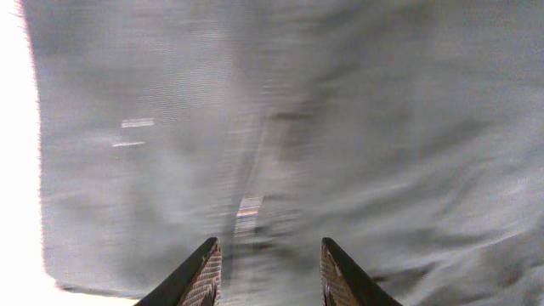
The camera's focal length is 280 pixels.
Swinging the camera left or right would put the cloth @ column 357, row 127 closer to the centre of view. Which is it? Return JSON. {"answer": "right"}
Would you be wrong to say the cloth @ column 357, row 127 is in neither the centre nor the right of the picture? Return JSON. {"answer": "yes"}
